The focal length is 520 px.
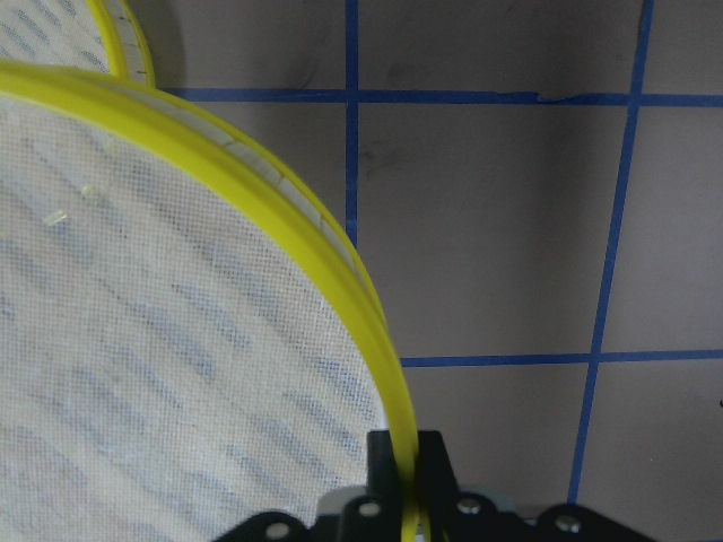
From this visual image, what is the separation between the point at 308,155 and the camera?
425mm

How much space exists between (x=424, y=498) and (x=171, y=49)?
0.383 meters

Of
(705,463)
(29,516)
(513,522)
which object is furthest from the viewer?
(705,463)

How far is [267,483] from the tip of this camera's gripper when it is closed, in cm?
4.5

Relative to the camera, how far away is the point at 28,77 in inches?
4.25

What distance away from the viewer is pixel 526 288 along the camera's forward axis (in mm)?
474

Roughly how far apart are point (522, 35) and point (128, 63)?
293 millimetres

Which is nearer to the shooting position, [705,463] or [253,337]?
[253,337]

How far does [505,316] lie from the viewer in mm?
481

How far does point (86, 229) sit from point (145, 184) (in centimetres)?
2.5

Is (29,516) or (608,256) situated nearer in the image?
(29,516)

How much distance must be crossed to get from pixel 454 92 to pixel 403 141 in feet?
0.183

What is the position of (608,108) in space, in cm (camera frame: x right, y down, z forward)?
(19.8, -13.1, 43.1)

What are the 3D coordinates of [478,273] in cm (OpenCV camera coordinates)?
(9.8, 0.6, 46.6)

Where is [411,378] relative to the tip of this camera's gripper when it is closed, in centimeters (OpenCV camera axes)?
(3.0, 4.5, 33.4)

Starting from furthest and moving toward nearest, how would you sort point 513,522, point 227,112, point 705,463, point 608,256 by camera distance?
point 705,463
point 608,256
point 227,112
point 513,522

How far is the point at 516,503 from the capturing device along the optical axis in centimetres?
54.6

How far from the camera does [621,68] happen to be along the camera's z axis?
0.422m

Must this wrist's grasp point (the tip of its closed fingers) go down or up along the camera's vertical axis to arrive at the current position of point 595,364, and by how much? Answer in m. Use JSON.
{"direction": "down", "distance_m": 0.033}

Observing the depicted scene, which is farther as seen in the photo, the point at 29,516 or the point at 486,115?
the point at 486,115

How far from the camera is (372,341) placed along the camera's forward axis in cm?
12.6

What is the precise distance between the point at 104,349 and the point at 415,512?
0.336 feet

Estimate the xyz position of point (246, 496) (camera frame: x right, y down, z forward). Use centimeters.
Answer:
(-4.0, 7.4, 17.0)

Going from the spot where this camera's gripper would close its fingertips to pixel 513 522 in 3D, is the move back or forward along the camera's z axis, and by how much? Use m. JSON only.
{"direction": "back", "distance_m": 0.050}

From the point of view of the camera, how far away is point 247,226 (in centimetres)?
13.6

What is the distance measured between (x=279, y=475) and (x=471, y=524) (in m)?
0.080

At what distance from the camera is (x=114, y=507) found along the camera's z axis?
17.3 centimetres
